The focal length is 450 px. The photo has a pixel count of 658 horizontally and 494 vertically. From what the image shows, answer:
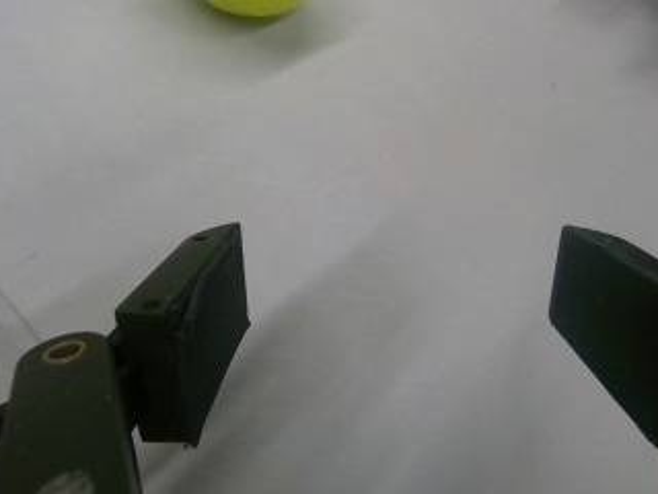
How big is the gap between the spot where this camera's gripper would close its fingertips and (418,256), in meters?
0.05

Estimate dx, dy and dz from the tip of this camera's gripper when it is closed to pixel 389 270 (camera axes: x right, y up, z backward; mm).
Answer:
(4, -6, -39)

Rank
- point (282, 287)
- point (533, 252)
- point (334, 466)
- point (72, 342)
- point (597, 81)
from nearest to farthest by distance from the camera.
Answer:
point (72, 342) < point (334, 466) < point (282, 287) < point (533, 252) < point (597, 81)

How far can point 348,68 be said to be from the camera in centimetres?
19.1

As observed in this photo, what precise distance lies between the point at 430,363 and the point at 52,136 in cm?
14.1

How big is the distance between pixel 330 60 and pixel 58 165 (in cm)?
11.1

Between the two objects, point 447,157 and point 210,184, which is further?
point 447,157

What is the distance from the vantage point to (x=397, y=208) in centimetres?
16.3

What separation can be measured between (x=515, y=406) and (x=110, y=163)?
0.15 meters

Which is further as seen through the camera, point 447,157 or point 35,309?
point 447,157

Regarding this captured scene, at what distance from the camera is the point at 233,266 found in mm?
91

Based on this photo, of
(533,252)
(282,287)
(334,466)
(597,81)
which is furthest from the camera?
(597,81)

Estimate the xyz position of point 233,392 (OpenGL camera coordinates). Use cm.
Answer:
(-2.6, -4.0, -12.3)

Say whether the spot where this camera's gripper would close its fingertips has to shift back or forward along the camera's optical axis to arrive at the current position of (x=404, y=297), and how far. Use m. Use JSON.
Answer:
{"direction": "forward", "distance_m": 0.036}

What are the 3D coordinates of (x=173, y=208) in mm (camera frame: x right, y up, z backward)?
(-49, 12, -145)

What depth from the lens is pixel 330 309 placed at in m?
0.14

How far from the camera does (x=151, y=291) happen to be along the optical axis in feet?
0.23

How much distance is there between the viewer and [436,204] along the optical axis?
0.17 m

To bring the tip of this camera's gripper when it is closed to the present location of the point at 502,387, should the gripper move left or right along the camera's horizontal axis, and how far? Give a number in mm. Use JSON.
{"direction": "right", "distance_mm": 39}

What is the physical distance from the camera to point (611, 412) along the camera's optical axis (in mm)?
142

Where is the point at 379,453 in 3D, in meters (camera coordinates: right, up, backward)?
(0.014, -0.058, -0.123)

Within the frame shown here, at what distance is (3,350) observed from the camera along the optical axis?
118mm

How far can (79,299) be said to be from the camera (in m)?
0.13

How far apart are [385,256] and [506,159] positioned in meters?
0.08

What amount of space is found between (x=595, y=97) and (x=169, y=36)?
20.4 cm

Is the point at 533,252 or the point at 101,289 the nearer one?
the point at 101,289

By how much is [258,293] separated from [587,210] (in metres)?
0.14
